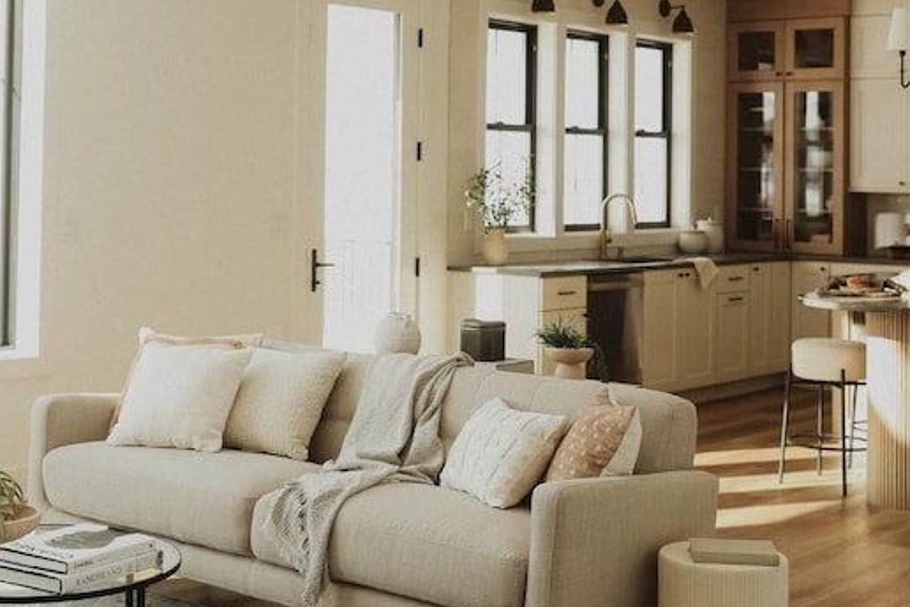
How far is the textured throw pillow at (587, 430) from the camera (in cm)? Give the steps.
Edge pixels: (552, 456), (638, 455)
Physical span ≈ 22.3 cm
Span in pixels = √((638 − 552)² + (456 − 455)²) = 86 px
Focal length ≈ 1530 px
Depth = focal length × physical span ÷ span in pixels = 1530 × 22.3 ÷ 86 = 396.7 cm
